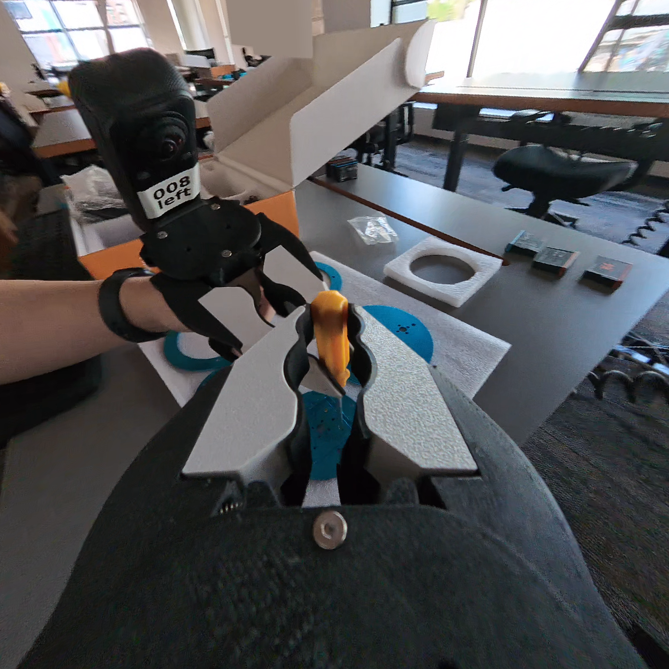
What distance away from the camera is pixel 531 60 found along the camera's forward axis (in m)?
2.569

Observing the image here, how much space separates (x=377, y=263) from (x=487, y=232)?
0.682ft

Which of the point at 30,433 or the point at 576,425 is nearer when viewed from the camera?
the point at 30,433

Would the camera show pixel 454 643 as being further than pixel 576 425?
No

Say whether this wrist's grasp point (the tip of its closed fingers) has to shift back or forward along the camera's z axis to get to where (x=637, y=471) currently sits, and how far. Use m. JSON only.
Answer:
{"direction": "forward", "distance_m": 0.678}

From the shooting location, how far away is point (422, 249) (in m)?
0.423

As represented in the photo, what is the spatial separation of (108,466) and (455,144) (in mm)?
1909

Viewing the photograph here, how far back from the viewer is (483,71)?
2891 mm

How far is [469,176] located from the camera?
253.6 centimetres

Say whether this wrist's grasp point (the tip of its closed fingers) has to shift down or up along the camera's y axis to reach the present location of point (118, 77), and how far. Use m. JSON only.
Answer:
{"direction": "up", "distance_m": 0.088}

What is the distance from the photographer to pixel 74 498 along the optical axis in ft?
0.720

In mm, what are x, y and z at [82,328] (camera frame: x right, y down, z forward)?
(-227, -5, 253)

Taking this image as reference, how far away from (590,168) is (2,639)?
1.934 meters

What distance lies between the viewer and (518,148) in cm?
149.3

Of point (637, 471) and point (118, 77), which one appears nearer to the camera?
point (118, 77)

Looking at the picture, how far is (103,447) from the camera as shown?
24.8cm

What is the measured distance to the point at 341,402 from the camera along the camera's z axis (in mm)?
257

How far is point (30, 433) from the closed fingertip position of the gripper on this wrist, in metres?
0.320

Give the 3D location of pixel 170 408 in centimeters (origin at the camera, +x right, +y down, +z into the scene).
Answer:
(-15.9, 7.1, 27.1)

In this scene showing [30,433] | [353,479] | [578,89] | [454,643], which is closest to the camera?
[454,643]

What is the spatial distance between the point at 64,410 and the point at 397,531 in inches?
14.14

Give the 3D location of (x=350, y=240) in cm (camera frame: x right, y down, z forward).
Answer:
(2.8, -16.1, 48.2)

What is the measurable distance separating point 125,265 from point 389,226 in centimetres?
39.5

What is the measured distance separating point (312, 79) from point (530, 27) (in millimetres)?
3307

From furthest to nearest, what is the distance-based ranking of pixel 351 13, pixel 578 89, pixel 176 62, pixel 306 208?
pixel 351 13
pixel 176 62
pixel 578 89
pixel 306 208

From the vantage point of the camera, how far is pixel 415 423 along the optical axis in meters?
0.075

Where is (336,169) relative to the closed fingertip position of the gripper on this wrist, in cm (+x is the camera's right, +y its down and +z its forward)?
(0.6, -38.0, 51.6)
